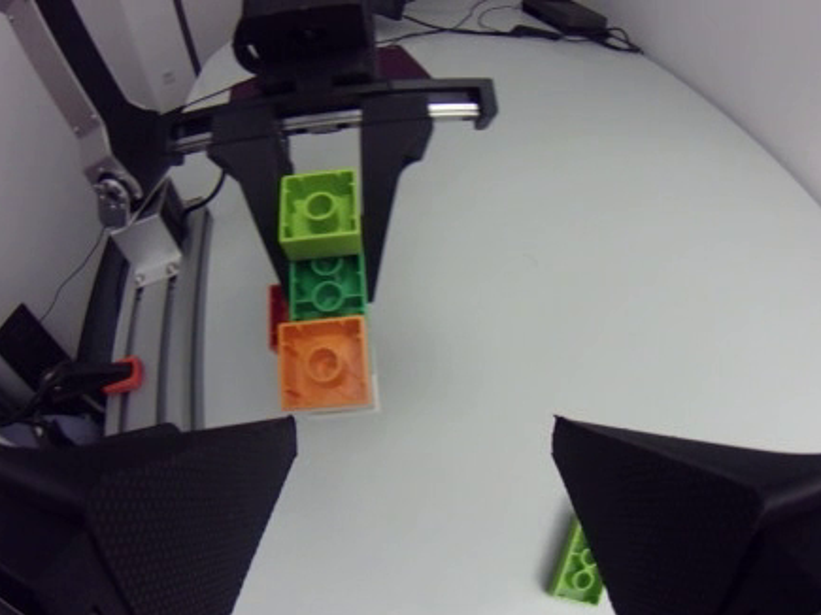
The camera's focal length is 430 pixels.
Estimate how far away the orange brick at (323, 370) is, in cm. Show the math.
Physical size: about 3.1 cm
Endpoints: (319, 320), (326, 407)
Apparent size = sqrt((326 - 319)^2 + (407 - 320)^2) = 87 px
Depth = focal length * physical size / apparent size = 430 * 3.1 / 87 = 15.3 cm
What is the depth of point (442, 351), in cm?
34.3
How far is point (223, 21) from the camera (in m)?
1.91
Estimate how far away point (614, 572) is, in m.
0.07
